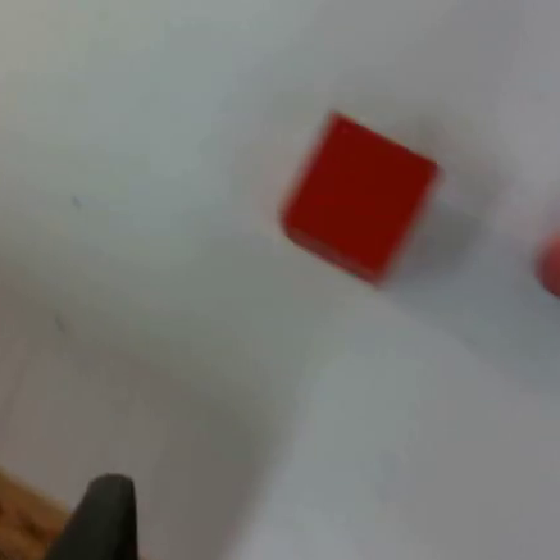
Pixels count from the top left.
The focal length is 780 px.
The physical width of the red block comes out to 5.0 cm.
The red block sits 31.9 cm from the camera.
